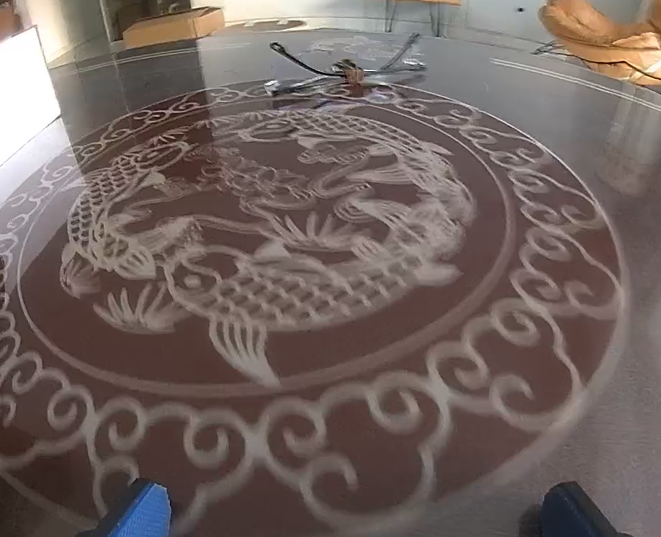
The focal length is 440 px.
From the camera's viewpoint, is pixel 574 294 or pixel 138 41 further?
pixel 138 41

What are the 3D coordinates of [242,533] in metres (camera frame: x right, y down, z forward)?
(-0.023, 0.066, 0.097)

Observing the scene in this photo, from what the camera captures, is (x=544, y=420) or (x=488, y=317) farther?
(x=488, y=317)

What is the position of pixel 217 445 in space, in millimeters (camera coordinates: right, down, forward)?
(-33, 49, 116)

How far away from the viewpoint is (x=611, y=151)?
0.251 metres

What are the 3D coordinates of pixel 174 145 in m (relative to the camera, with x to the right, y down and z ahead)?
(-0.095, -0.079, 0.257)

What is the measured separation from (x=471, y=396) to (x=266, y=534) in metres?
0.071

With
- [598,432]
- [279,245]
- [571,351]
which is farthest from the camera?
[279,245]

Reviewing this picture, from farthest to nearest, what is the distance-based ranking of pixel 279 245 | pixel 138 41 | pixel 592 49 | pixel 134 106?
pixel 138 41 → pixel 592 49 → pixel 134 106 → pixel 279 245

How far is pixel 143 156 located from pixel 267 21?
282.5 cm

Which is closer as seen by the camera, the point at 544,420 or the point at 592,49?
the point at 544,420

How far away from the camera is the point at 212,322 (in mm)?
149

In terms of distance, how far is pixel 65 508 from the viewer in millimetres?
100

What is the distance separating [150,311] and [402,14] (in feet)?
8.917

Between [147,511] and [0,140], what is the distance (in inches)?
14.05

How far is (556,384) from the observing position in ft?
0.409

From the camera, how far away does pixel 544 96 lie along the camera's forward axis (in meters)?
0.317

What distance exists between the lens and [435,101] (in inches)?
11.43

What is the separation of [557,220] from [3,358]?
0.816 ft

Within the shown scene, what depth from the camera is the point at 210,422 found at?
121mm

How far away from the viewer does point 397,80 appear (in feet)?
1.057

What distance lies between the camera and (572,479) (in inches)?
3.97

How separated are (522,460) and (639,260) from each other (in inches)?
4.81
